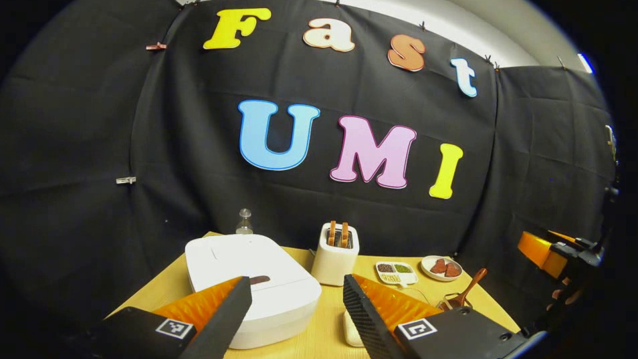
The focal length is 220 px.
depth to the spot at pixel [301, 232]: 900 mm
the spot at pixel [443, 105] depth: 831 mm
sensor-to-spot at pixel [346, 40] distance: 767 mm
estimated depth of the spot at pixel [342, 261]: 602 mm
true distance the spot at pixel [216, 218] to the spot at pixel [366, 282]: 869 mm
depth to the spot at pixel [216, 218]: 846 mm
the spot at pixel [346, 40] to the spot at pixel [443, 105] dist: 552 mm
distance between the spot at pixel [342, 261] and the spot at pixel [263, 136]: 620 mm
